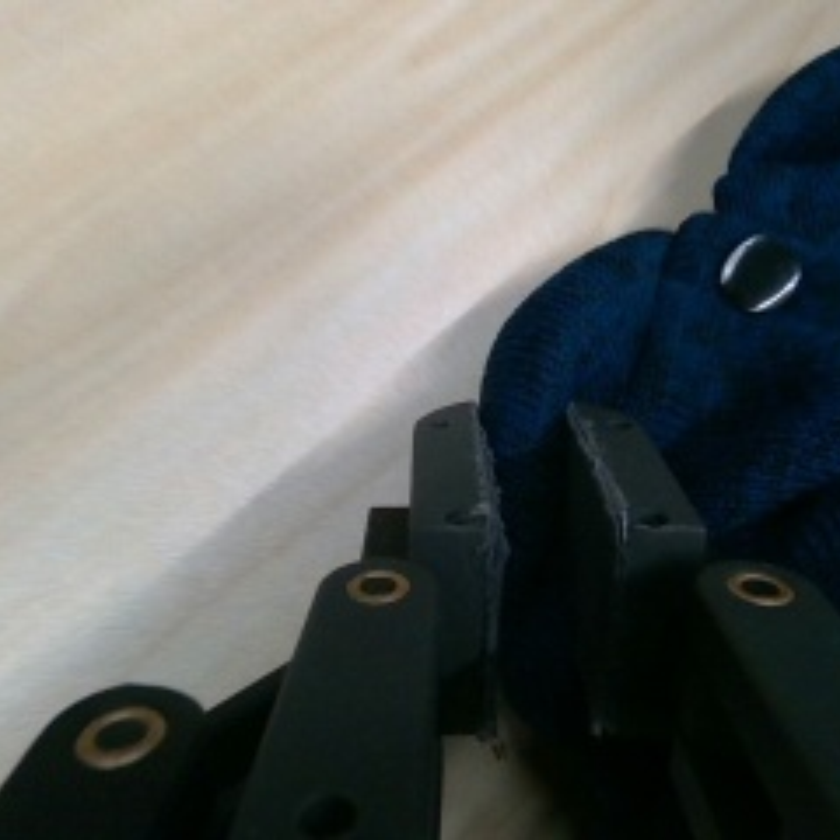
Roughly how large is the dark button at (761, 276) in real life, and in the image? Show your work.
Real span ≈ 1.0 cm
Endpoints: (735, 251), (785, 300)
Span in pixels = √((785 - 735)² + (300 - 251)²) = 70 px
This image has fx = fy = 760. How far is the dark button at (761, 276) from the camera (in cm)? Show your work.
Depth = focal length × real span / span in pixels = 760 × 1.0 / 70 = 10.9 cm
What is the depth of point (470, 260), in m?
0.14
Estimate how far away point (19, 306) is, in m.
0.12
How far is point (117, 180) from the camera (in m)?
0.13
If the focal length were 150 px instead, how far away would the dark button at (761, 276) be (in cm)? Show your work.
Depth = focal length × real span / span in pixels = 150 × 1.0 / 70 = 2.1 cm
